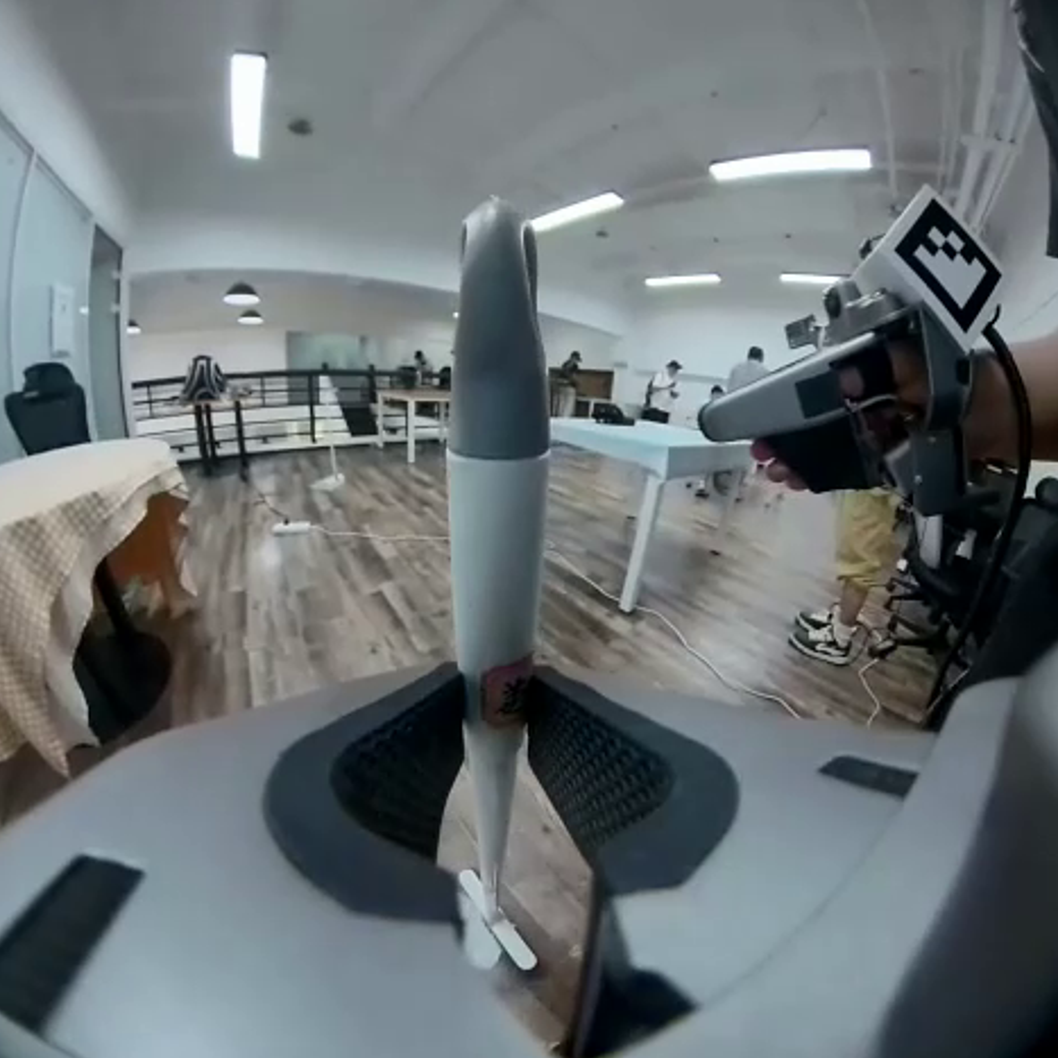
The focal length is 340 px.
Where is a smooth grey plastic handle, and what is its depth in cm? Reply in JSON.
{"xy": [499, 372], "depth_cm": 7.2}
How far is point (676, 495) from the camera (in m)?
3.18
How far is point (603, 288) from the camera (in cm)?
537.1
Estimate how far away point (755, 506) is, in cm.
301.5
